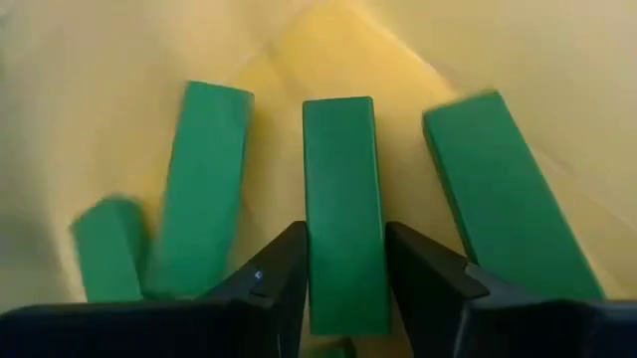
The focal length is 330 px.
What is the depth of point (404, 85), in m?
0.121
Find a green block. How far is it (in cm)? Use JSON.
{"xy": [516, 233], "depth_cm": 8.2}
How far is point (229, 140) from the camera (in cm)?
11.3
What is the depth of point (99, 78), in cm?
16.5
